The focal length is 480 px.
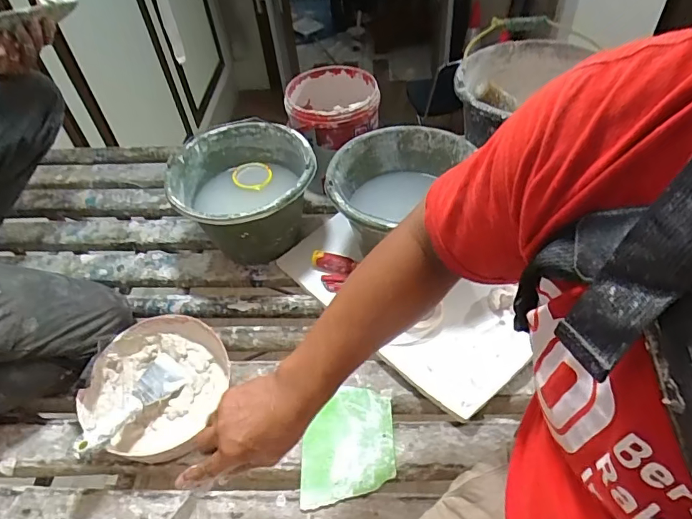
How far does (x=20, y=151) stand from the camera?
2.365ft

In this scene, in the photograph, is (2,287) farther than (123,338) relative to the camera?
No

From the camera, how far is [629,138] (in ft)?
0.78

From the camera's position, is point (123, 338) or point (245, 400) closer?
point (245, 400)

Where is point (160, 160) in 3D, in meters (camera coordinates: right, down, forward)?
(-0.419, -0.223, 1.082)

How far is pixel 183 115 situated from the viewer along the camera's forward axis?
2.38 meters

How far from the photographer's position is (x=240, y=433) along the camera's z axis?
472mm

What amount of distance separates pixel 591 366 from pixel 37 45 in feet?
2.68

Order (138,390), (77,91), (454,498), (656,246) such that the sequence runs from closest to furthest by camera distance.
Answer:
(656,246) < (454,498) < (138,390) < (77,91)

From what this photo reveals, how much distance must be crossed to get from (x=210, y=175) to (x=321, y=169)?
203mm

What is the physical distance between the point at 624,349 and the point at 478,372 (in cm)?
47.3

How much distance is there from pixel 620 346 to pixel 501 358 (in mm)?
484

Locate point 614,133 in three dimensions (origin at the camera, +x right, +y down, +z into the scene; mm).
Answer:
(138, -65, 246)

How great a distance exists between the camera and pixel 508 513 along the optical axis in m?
0.42

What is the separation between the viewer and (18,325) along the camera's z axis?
0.63 m

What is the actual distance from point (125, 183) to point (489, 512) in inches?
36.23

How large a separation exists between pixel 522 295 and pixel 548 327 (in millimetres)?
41

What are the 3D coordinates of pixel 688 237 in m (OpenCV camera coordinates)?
(0.146, -0.009, 0.205)

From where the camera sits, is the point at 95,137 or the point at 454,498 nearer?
the point at 454,498

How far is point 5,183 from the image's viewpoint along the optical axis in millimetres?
728

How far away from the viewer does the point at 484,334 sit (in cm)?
72.3

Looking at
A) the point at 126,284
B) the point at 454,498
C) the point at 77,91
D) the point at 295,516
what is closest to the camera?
the point at 454,498

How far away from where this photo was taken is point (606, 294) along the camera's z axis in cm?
24.0
